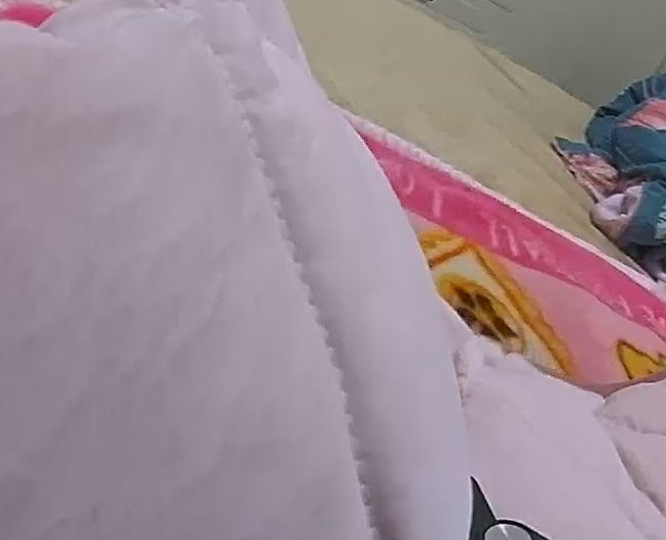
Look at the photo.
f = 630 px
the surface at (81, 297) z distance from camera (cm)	5.9
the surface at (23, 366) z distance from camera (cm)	5.6
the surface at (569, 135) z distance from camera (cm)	128.9
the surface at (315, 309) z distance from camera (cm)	6.9
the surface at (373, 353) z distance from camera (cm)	6.9
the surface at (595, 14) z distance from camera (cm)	245.6
